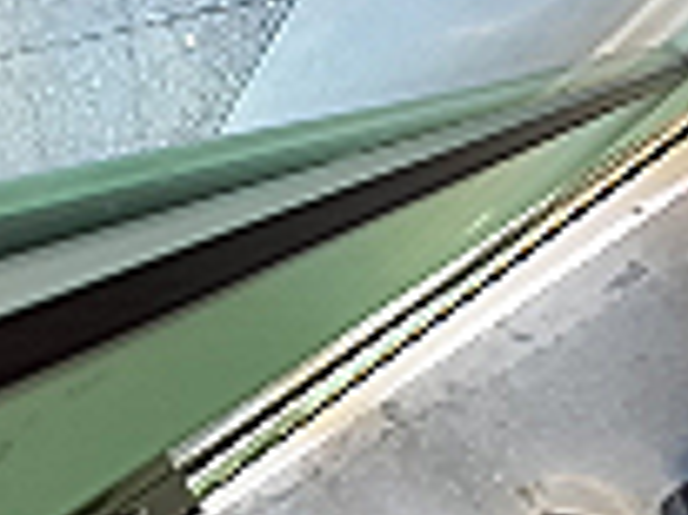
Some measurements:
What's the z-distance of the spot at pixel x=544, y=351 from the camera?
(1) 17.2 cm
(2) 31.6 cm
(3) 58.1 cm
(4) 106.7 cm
4
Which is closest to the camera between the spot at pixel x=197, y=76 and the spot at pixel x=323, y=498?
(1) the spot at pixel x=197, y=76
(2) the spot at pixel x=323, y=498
1
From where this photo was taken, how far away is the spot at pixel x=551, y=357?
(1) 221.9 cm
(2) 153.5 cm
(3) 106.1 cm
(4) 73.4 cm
3
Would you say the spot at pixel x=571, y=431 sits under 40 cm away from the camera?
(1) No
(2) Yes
1
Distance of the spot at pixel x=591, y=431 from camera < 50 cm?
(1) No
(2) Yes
1
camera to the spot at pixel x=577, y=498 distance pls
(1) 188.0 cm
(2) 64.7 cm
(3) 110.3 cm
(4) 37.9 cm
3
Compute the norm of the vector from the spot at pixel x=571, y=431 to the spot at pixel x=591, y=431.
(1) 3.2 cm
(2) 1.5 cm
1
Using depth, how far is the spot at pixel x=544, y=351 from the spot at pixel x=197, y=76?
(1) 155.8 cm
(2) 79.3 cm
2
